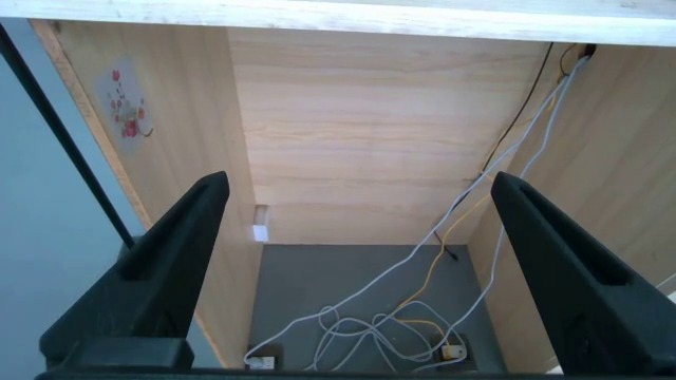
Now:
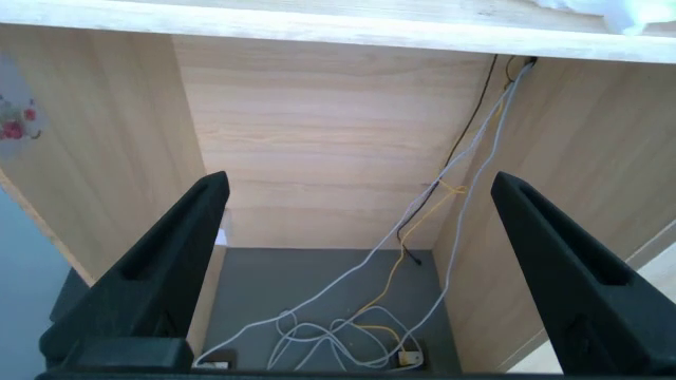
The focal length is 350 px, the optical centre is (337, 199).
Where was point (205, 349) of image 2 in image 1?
[253, 344]
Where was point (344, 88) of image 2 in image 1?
[395, 84]
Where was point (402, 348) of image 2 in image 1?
[447, 342]
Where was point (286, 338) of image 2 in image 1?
[330, 333]
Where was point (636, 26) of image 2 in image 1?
out of view
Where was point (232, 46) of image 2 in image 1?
[288, 45]
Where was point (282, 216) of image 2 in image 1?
[322, 213]
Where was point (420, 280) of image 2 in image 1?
[458, 274]
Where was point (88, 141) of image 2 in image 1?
[174, 142]
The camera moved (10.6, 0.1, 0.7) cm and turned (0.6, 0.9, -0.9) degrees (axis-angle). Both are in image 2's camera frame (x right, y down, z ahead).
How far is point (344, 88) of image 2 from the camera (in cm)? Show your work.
Same point in image 1: (395, 84)
Lens distortion: small
Corrected for the turn = (395, 84) rotated by (-0.6, -0.9, 0.9) degrees = (391, 89)
Parallax in x = 391 − 344 = 47 px
Pixels from centre = 391 − 337 = 54 px
Depth = (focal length × move right − pixels from centre × move ahead) ÷ parallax = (350 × 10.6 − 54 × 0.7) ÷ 47 = (3710 − 37.8) ÷ 47 = 3672.2 ÷ 47 = 78.1 cm
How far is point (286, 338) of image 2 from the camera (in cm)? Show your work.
Same point in image 1: (330, 333)
Lens distortion: small
Corrected for the turn = (330, 333) rotated by (-0.6, -0.9, 0.9) degrees = (322, 337)
Parallax in x = 322 − 286 = 36 px
Pixels from centre = 322 − 337 = -15 px
Depth = (focal length × move right − pixels from centre × move ahead) ÷ parallax = (350 × 10.6 − (-15) × 0.7) ÷ 36 = (3710 − (-10.5)) ÷ 36 = 3720.5 ÷ 36 = 103.3 cm
